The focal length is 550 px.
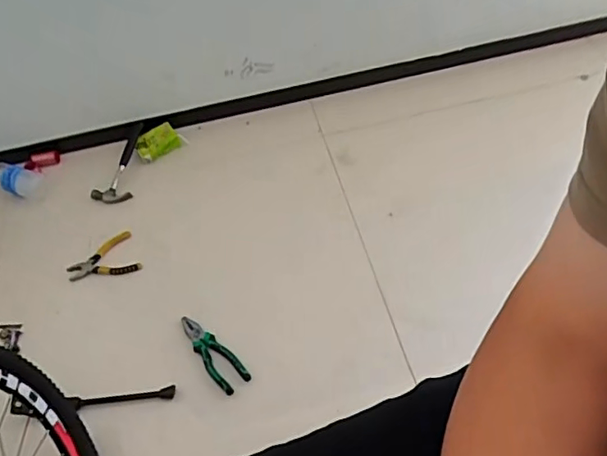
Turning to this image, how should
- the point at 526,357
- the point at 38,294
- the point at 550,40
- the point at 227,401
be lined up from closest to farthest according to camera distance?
the point at 526,357
the point at 227,401
the point at 38,294
the point at 550,40

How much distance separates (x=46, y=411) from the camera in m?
0.89

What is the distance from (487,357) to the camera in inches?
14.23

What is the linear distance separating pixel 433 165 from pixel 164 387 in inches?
29.66

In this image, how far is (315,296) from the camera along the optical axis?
112.1 centimetres

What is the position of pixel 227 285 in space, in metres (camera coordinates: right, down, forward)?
(-0.155, 0.118, 1.133)

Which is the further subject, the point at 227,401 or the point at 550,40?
the point at 550,40

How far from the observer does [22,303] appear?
114.5 cm

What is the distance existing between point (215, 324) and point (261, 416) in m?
0.20

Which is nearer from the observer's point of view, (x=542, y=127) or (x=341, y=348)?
(x=341, y=348)

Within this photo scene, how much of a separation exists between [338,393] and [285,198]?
1.420 ft

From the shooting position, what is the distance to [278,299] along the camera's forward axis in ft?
3.71

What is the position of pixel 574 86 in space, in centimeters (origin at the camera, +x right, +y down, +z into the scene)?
(64.3, -33.6, 131.6)

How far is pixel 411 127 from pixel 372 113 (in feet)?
0.34

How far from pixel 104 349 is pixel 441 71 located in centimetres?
100.4

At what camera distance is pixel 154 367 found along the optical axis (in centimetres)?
104.1

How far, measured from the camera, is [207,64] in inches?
50.62

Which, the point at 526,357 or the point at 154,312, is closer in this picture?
the point at 526,357

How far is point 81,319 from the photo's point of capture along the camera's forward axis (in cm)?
110.2

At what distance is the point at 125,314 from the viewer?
1.10 meters

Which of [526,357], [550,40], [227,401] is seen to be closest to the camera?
[526,357]

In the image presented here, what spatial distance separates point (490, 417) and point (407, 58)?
113.3 cm

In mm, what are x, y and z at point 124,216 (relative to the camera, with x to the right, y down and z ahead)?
(-405, -25, 1254)
